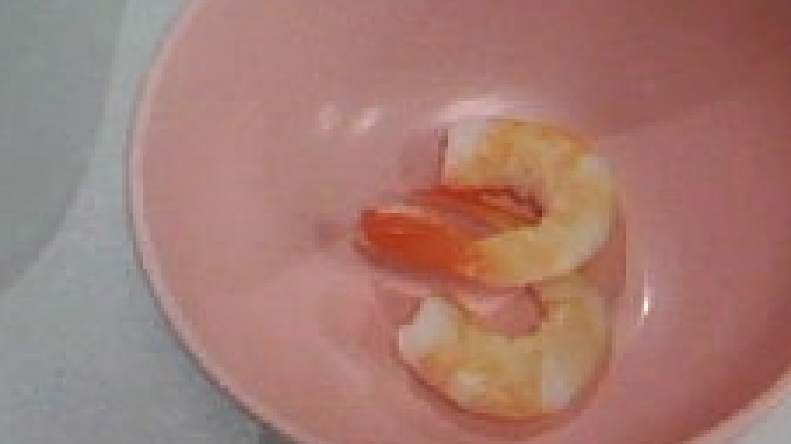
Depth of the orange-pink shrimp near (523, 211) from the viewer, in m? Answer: 0.349 m
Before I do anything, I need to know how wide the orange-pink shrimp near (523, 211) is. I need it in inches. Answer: 1.7 in
